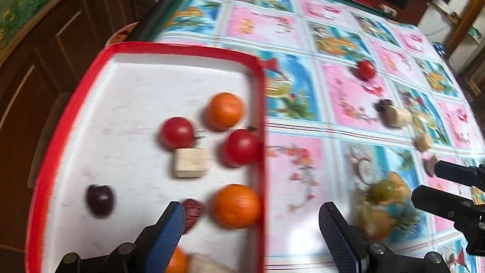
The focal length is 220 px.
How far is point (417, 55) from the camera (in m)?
0.410
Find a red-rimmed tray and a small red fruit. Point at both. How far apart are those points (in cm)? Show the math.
Red-rimmed tray: pixel (103, 141), depth ≈ 18.2 cm
Small red fruit: pixel (177, 130), depth ≈ 17.7 cm
Gap in the image plane ≈ 8.7 cm
Depth gap = 18.2 - 17.7 = 0.5 cm
Straight-line distance = sqrt(gap in the image plane^2 + depth gap^2) = sqrt(8.7^2 + 0.5^2) = 8.7 cm
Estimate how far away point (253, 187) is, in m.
0.188
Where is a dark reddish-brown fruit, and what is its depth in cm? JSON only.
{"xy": [193, 207], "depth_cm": 16.0}
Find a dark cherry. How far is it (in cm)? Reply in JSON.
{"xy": [99, 195], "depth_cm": 13.9}
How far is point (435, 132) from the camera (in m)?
0.281
